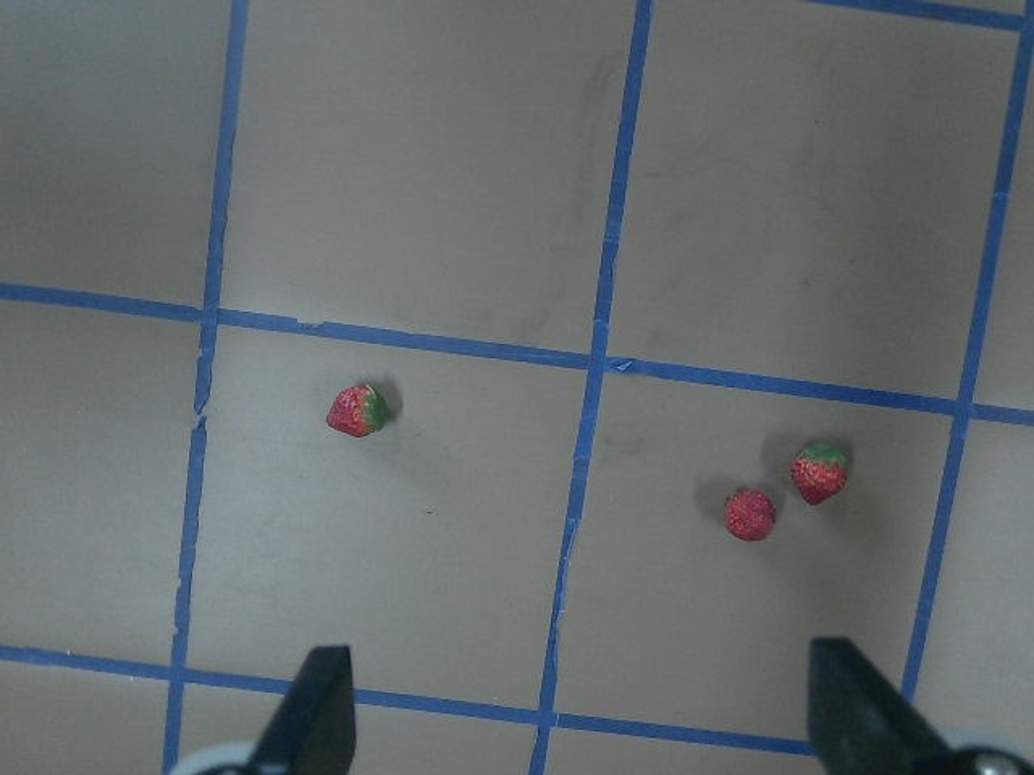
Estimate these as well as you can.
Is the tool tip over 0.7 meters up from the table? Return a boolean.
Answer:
false
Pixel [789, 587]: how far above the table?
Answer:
0.000 meters
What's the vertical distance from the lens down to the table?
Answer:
0.470 meters
